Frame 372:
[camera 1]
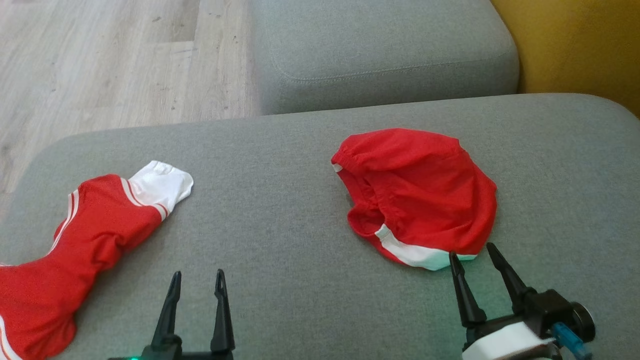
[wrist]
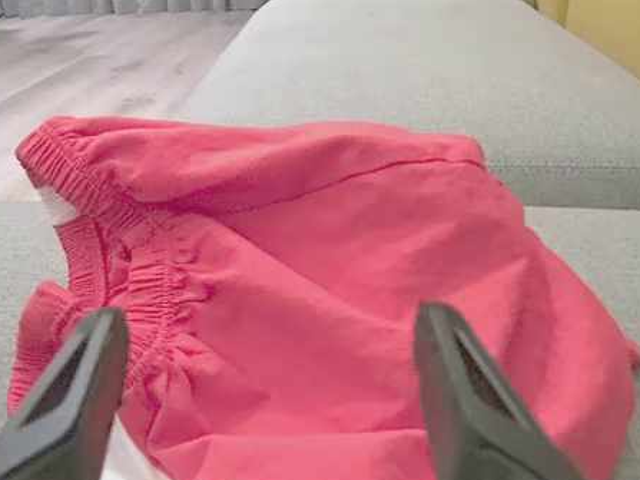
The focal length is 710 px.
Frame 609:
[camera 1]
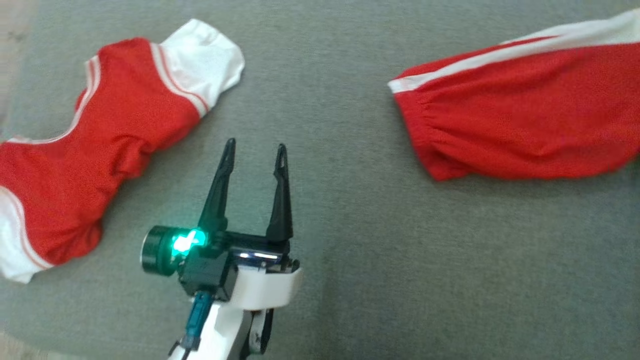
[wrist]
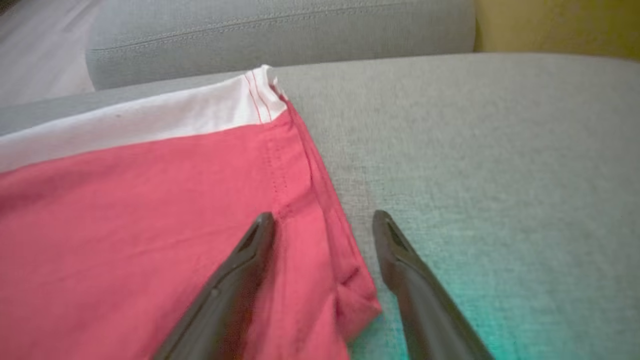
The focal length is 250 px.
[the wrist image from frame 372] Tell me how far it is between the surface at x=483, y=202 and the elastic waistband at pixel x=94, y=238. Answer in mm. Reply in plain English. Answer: About 154 millimetres.
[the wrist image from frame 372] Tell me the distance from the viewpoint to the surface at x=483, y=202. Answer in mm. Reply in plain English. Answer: Approximately 261 millimetres.
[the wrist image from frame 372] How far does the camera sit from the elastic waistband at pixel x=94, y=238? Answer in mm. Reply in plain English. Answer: 286 millimetres.
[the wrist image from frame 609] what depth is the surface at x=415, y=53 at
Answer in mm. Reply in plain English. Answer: 304 millimetres, roughly.
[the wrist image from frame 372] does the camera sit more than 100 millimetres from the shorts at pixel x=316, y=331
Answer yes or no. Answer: Yes.
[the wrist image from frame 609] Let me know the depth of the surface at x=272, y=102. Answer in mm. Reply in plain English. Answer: Depth: 177 millimetres.
